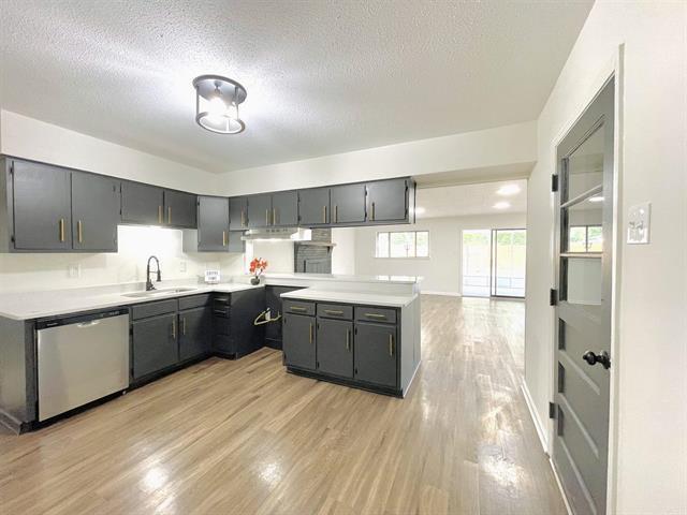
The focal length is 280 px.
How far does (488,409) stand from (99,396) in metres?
3.42

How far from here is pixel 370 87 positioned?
2.03 meters

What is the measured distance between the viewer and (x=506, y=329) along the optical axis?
16.0ft

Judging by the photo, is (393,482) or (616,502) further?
(393,482)

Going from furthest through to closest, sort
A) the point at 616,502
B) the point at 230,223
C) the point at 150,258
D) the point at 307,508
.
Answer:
1. the point at 230,223
2. the point at 150,258
3. the point at 307,508
4. the point at 616,502

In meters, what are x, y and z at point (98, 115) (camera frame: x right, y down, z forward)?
(-2.10, -1.21, 2.41)

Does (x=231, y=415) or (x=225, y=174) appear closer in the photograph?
(x=231, y=415)

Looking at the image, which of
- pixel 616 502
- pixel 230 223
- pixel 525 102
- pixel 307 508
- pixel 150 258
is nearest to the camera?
pixel 616 502

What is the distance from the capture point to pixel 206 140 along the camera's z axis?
2975mm

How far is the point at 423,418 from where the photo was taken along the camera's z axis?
2314mm

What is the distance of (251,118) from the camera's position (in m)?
2.50

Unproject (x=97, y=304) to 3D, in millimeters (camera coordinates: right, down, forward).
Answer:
(-2214, 420, 2533)

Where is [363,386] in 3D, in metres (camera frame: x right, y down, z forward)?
(0.20, 1.28, 2.79)

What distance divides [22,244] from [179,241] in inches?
66.1

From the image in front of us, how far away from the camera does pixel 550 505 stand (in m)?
1.53

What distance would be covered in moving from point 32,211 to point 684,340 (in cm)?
404

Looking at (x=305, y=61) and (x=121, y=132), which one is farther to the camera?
(x=121, y=132)

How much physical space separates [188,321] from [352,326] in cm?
198

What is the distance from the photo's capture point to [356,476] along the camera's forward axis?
1.72 metres

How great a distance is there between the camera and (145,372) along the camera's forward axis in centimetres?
285

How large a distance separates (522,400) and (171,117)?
13.2 feet

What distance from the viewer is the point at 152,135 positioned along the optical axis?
283cm

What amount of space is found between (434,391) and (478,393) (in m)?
0.41
